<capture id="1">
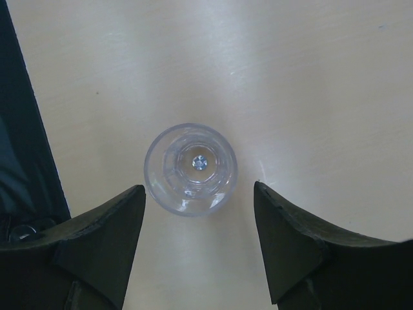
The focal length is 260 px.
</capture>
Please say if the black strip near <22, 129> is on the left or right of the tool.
To grasp the black strip near <22, 129>, the jaws have to slide left.
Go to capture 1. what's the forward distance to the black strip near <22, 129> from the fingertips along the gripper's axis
The approach-axis offset between the TCP and the black strip near <22, 129> is 10.0 cm.
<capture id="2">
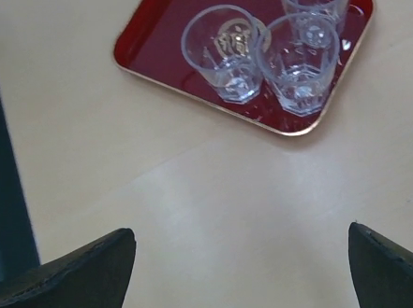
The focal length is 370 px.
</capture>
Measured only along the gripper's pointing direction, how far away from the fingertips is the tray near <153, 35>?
The remaining forward travel before the fingers are even with the tray near <153, 35> is 30.3 cm.
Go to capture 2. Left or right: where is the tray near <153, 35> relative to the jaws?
To bring the tool in line with the tray near <153, 35>, nudge it left.
